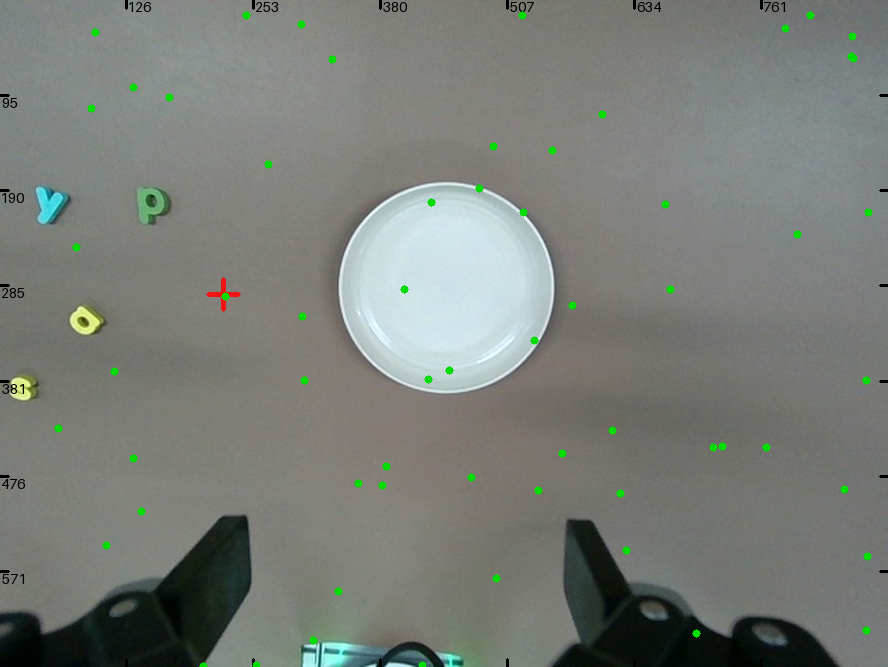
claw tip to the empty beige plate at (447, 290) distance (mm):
367
